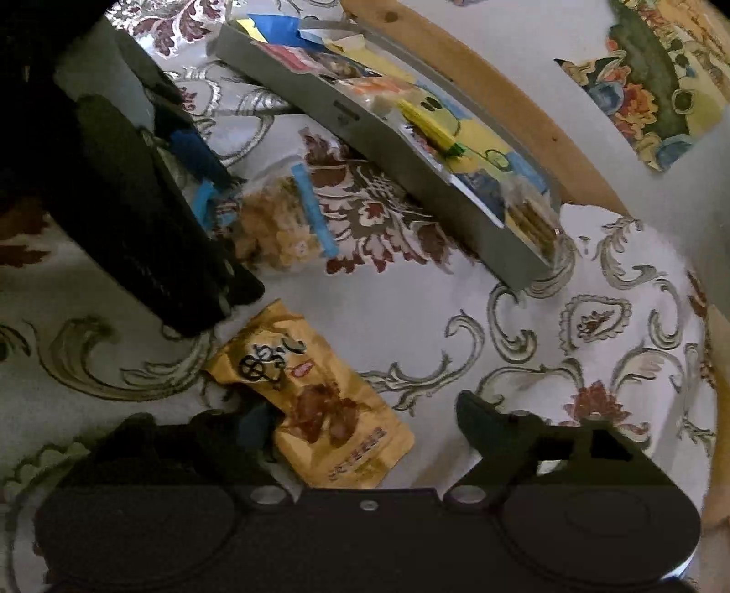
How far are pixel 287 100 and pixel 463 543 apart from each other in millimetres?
291

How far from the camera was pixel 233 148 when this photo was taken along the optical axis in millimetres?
187

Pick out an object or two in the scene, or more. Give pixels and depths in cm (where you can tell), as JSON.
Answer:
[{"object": "floral white cloth", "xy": [456, 329], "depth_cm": 20.6}, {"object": "clear bag", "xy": [283, 224]}]

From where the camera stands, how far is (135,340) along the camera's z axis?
0.12 metres

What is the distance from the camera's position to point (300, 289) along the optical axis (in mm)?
183

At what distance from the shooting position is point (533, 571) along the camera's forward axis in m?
0.03

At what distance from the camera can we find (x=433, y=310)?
0.20m

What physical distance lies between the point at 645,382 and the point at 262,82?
0.36m

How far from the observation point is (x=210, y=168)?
17.5cm

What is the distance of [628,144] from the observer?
35.2cm

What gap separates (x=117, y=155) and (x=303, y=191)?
142 millimetres

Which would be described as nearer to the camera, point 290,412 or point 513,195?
point 290,412

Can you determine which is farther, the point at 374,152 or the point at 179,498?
the point at 374,152

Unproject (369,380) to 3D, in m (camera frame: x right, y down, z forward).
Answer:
(0.000, 0.036, 0.182)

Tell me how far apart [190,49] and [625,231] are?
1.578ft

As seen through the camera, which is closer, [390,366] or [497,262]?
[390,366]

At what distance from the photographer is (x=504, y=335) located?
0.717 feet

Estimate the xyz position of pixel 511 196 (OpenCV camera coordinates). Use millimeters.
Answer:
(98, -81, 211)
